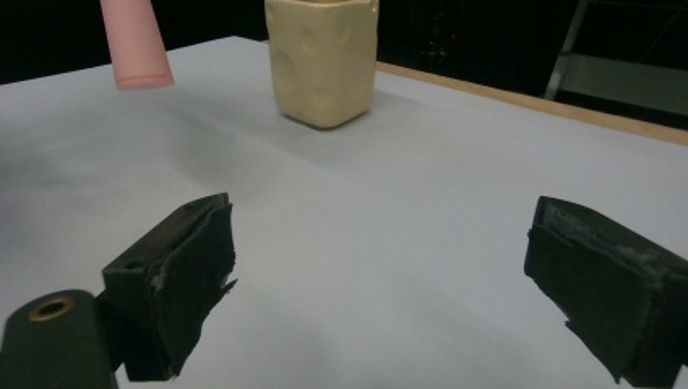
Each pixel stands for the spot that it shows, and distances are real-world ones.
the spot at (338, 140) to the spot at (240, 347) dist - 20.9 cm
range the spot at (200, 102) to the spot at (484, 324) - 36.6 cm
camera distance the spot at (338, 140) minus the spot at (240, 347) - 16.4 cm
